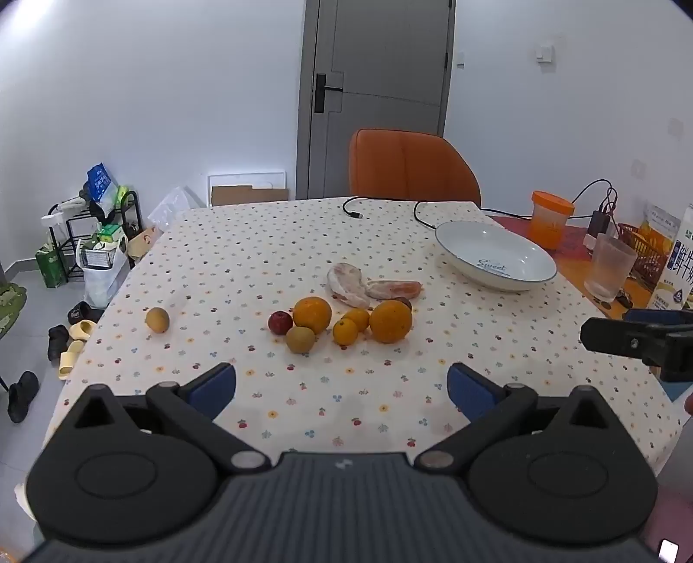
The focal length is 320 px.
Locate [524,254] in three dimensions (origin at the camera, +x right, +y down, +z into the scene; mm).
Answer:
(319, -61, 508)

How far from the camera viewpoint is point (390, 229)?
0.590 metres

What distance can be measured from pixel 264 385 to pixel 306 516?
23.9cm

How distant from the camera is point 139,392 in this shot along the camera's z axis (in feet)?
0.787

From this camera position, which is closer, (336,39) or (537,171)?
(537,171)

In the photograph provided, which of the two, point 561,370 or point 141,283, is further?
point 141,283

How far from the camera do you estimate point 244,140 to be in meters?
1.656

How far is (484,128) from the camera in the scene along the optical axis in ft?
4.661

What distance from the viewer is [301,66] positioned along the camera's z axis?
1.473 m

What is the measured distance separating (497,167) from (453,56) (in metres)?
0.849

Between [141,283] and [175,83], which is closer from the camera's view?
[141,283]

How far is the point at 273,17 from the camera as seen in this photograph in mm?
1285

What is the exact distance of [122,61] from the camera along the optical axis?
1.182 meters

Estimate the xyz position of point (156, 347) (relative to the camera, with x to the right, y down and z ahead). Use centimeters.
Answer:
(-19.5, 6.0, 29.1)

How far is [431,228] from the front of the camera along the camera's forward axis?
1.985 ft

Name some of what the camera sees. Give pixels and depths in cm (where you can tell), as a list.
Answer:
- red fruit [280, 323]: 31.9 cm
- empty white plate [496, 255]: 52.3 cm
- brown kiwi-like fruit [300, 339]: 29.8 cm
- orange chair [412, 166]: 90.6 cm
- milk carton [680, 264]

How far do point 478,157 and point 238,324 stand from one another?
1629 millimetres

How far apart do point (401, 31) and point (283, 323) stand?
6.420ft
